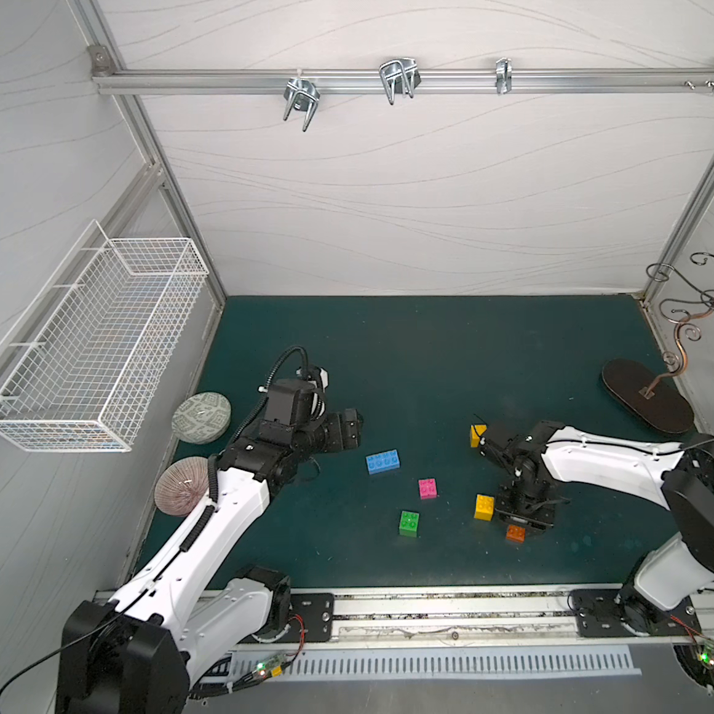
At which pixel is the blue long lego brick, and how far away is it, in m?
(378, 463), 0.916 m
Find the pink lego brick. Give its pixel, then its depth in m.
(428, 486), 0.881 m
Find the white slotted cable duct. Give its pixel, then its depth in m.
(238, 665), 0.710 m
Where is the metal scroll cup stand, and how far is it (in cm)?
(691, 311), 81.4 cm
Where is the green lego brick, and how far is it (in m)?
(409, 521), 0.818 m
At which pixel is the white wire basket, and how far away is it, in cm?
(76, 366), 69.3 cm
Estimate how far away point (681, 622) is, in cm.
74.1
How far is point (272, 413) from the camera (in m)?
0.625
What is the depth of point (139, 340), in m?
0.623
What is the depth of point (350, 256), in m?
1.163
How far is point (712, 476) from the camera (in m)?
0.516
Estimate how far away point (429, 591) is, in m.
0.781
